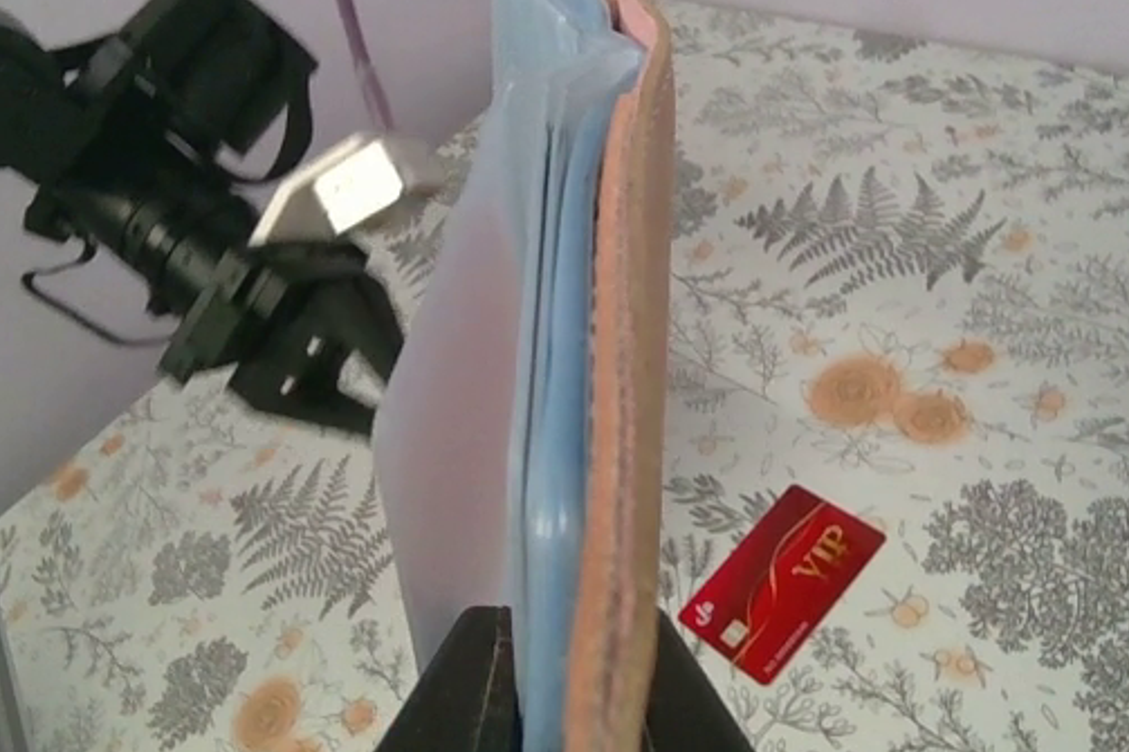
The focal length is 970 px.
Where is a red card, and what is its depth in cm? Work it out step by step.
Pixel: (753, 613)
Edges: (720, 654), (837, 508)
Size in the image = sqrt((837 - 720)^2 + (654 - 508)^2) = 187 px
Actual size: about 8.4 cm
Distance from the camera = focal length * actual size / size in the image = 970 * 8.4 / 187 = 43.6 cm
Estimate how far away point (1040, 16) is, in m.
0.579
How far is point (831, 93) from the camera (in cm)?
65.7
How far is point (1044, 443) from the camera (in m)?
0.419
